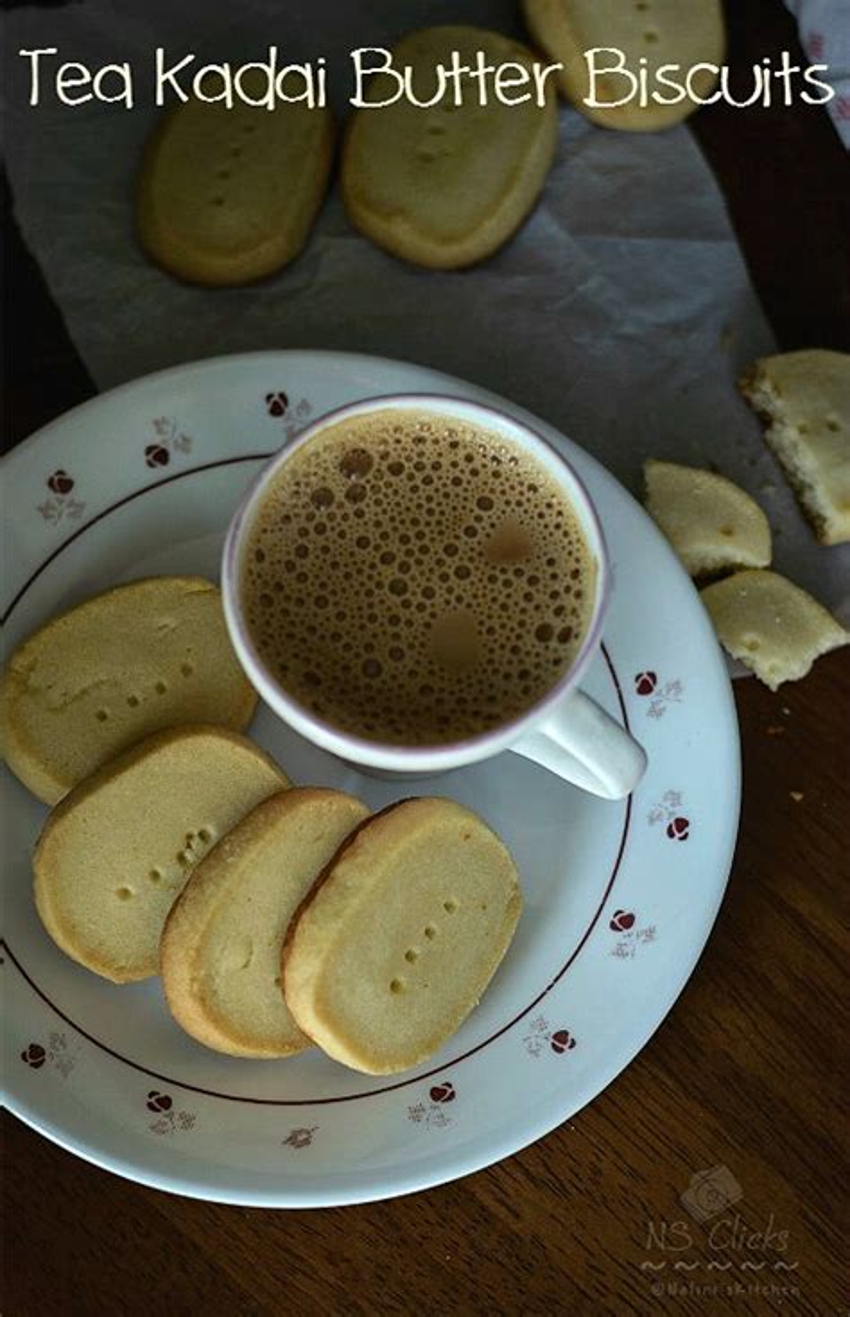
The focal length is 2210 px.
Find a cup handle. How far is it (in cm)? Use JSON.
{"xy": [585, 749], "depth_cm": 44.7}
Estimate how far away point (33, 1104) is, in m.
0.470
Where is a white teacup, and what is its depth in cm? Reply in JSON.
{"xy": [524, 734], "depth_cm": 44.0}
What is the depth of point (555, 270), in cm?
56.3
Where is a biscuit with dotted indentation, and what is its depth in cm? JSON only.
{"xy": [402, 933], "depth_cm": 47.9}
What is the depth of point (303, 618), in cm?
45.5
